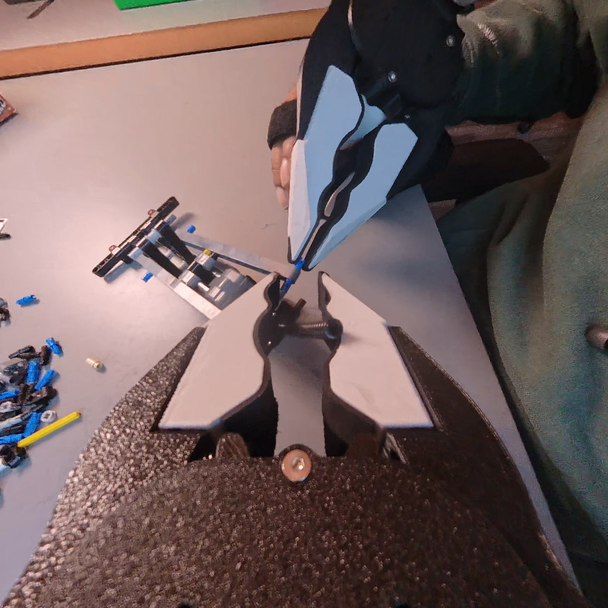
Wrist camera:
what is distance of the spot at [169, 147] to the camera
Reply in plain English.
The depth at the spot at [169, 147] is 32.4 cm.
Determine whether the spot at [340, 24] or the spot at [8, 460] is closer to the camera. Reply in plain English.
Between the spot at [340, 24] and the spot at [8, 460], the one closer to the camera is the spot at [340, 24].
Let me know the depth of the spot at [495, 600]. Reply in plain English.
The image puts the spot at [495, 600] at a depth of 3.7 cm.
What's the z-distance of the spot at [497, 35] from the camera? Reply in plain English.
In camera coordinates, the spot at [497, 35] has a depth of 19.8 cm.
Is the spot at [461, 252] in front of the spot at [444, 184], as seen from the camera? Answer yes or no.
Yes.
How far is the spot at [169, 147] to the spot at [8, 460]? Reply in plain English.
The distance separating the spot at [169, 147] and the spot at [8, 460] is roughly 34.1 cm.
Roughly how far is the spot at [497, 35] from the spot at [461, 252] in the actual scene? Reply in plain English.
Between the spot at [497, 35] and the spot at [461, 252], the distance is 16.5 cm.
